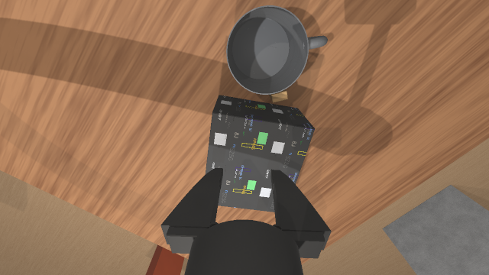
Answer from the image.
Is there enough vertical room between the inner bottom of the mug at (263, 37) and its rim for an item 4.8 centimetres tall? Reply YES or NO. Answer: YES.
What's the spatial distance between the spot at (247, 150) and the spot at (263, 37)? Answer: About 14.9 centimetres.
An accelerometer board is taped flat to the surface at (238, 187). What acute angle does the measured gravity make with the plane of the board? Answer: About 90°.
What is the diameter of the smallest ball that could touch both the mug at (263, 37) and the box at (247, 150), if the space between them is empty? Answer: About 3.0 centimetres.
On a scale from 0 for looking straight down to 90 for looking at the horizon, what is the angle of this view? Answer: About 26°.
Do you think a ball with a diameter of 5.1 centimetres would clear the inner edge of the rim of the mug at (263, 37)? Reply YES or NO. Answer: YES.
